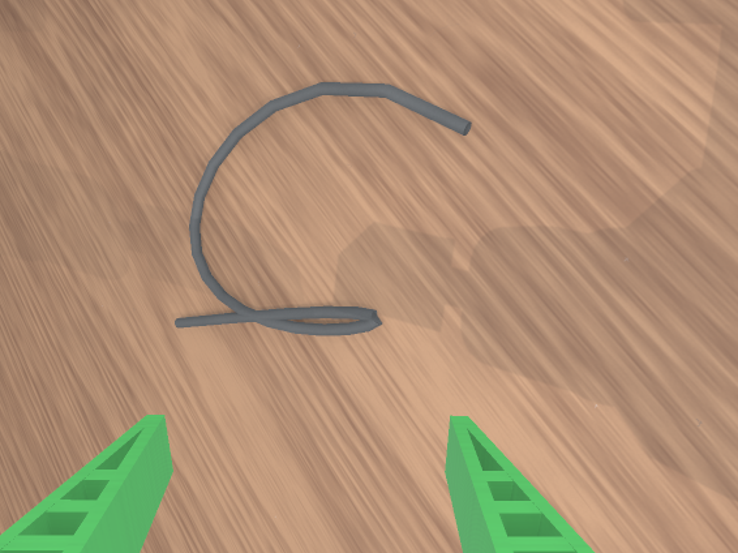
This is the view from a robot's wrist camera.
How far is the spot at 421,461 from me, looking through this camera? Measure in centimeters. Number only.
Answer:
20.1
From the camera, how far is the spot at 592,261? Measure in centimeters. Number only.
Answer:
17.1
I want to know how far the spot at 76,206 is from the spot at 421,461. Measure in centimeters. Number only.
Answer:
25.3
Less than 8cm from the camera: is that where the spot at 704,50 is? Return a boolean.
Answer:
false
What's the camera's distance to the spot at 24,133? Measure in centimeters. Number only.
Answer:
32.9
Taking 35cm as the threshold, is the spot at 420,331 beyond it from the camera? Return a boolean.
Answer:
false
